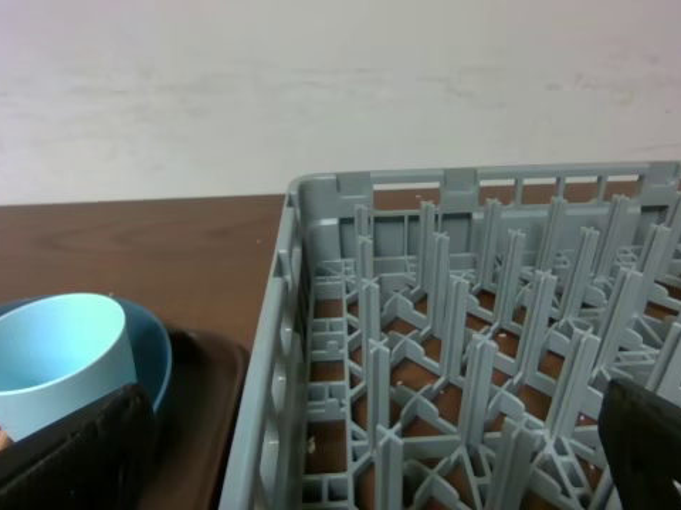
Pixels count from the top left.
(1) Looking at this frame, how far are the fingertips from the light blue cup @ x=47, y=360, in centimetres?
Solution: The gap is 25.8 cm.
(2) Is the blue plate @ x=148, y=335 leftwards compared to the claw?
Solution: Yes.
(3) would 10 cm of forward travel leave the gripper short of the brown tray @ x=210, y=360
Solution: Yes.
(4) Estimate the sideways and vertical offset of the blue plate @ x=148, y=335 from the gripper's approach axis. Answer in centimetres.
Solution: The alignment correction needed for the blue plate @ x=148, y=335 in the gripper's frame is 14.6 cm to the left and 10.5 cm down.
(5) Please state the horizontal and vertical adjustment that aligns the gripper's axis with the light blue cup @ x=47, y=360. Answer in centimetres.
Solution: The gripper should go 18.9 cm to the left and 9.9 cm down.
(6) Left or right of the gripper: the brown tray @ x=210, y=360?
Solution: Left, no doubt.
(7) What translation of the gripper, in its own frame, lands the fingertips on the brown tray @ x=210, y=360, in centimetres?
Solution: Using the gripper's own axes, the move from the fingertips to the brown tray @ x=210, y=360 is 11.8 cm to the left, 14.5 cm down and 20.6 cm forward.
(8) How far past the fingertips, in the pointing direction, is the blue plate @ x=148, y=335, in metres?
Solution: 0.182 m along the approach axis.
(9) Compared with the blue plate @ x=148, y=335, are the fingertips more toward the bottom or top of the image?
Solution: The fingertips are nearer the bottom of the image than the blue plate @ x=148, y=335.
